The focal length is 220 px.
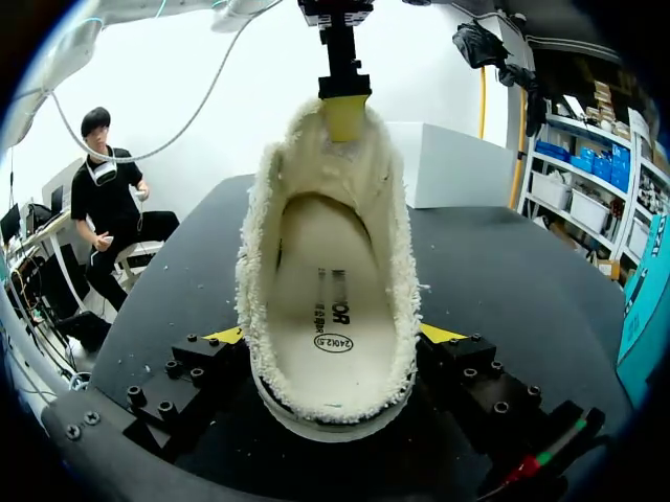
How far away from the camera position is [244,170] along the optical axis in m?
1.271

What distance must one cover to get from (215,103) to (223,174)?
0.489 metres

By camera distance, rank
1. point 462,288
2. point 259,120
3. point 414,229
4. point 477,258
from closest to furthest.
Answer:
point 462,288 → point 477,258 → point 414,229 → point 259,120

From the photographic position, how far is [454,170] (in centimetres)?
32.4

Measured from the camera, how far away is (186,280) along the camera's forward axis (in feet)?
0.536

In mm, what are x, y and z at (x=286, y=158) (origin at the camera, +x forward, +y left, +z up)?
(113, 28, 50)

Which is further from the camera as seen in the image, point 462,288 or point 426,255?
point 426,255

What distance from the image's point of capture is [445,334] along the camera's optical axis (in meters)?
0.086

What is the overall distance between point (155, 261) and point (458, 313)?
29.7 centimetres

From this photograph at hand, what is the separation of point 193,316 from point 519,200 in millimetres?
2519

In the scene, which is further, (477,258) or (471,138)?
(471,138)

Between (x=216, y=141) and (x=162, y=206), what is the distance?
65.2cm

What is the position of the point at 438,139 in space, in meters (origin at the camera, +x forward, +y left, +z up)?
(0.288, -0.158, 0.169)

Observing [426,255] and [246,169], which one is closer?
[426,255]

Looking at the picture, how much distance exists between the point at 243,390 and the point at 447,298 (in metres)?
0.153

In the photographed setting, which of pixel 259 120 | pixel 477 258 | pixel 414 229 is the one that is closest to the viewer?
pixel 477 258

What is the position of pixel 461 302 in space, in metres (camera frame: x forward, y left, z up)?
(0.150, -0.097, -0.043)

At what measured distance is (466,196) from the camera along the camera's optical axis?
0.359m

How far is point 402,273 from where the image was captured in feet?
0.300

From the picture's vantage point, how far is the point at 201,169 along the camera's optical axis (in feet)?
3.927

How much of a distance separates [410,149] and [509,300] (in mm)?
268

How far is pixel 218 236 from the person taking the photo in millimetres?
239

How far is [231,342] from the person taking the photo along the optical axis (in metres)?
0.082
